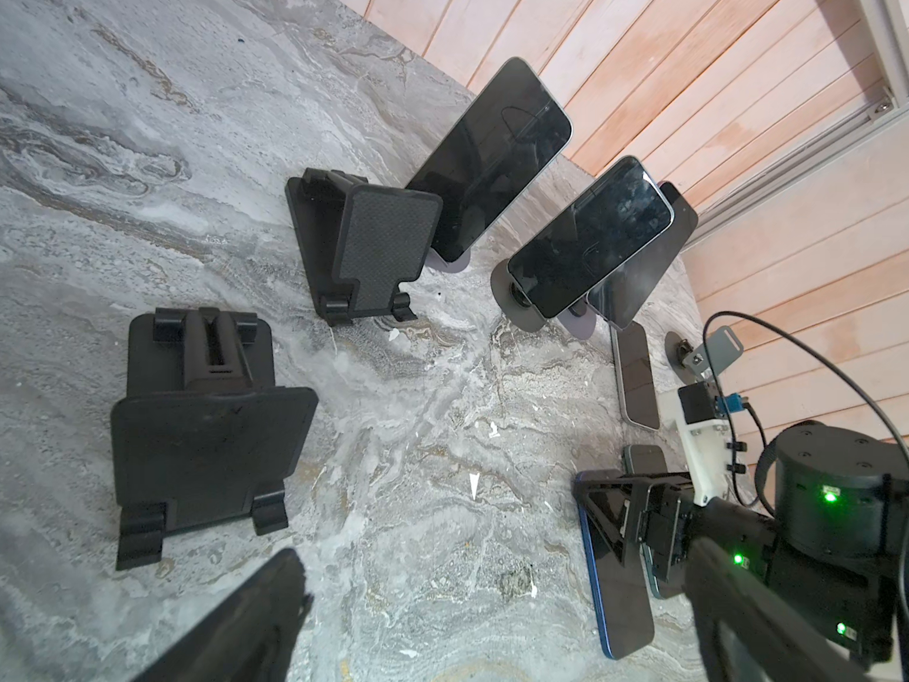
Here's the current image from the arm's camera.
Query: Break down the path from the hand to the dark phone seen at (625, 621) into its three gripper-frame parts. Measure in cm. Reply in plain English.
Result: 12.1 centimeters right, 28.6 centimeters down and 15.1 centimeters forward, gripper frame.
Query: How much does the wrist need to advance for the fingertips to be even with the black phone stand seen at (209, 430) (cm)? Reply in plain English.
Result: Around 6.8 centimeters forward.
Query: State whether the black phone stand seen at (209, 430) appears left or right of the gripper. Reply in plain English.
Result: Confirmed: left.
